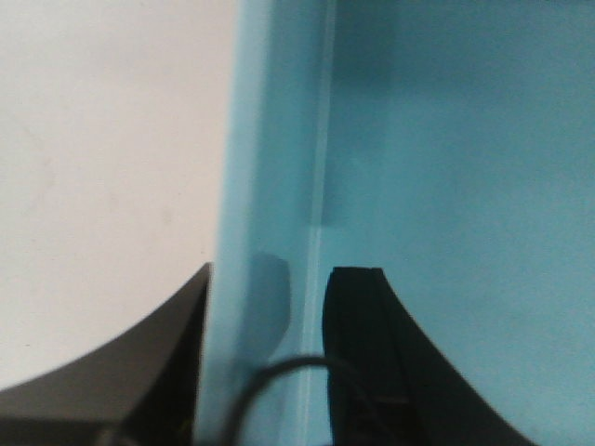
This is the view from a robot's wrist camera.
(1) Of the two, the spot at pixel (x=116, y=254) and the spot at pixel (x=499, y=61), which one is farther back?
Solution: The spot at pixel (x=116, y=254)
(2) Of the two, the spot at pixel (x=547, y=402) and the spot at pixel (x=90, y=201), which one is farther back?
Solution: The spot at pixel (x=90, y=201)
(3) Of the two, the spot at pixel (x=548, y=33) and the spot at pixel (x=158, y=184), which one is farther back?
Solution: The spot at pixel (x=158, y=184)
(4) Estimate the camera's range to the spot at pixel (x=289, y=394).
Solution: 0.183 m
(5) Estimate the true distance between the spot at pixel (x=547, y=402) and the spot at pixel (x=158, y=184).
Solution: 0.175 m
